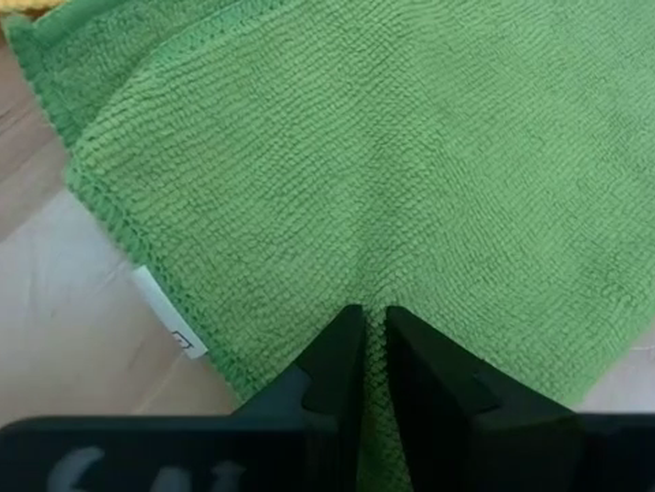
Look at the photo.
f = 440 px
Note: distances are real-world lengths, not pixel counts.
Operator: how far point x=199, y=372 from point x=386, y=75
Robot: 0.09 metres
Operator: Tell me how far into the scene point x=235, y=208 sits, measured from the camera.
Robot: 0.10 metres
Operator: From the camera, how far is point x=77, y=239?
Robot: 0.10 metres
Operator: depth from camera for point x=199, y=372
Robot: 0.10 metres
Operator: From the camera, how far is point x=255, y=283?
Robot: 0.10 metres
